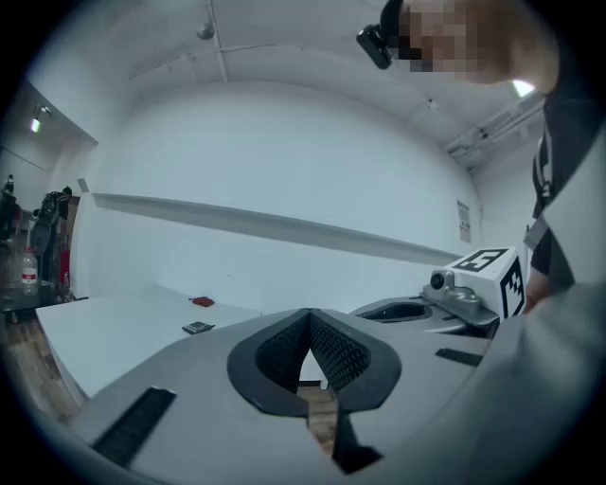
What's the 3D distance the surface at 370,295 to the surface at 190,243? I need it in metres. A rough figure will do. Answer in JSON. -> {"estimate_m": 1.45}
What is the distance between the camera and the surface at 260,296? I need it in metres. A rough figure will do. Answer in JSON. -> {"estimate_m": 0.97}
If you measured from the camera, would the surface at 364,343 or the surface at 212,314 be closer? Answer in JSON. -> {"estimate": "surface at 364,343"}
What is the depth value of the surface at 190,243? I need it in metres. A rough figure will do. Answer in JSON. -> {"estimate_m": 0.91}
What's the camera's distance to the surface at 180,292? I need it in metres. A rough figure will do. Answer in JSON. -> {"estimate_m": 0.89}
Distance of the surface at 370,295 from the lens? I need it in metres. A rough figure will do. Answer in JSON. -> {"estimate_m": 1.05}
